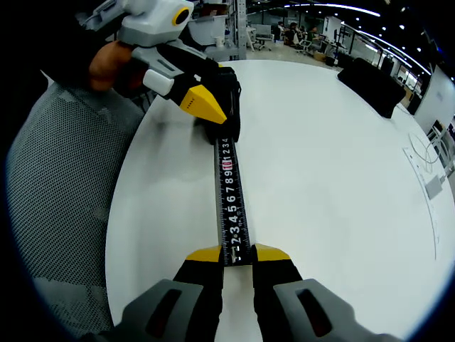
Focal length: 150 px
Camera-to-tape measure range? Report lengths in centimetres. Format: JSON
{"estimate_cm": 11.8}
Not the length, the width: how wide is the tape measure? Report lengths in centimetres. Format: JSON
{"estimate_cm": 2.4}
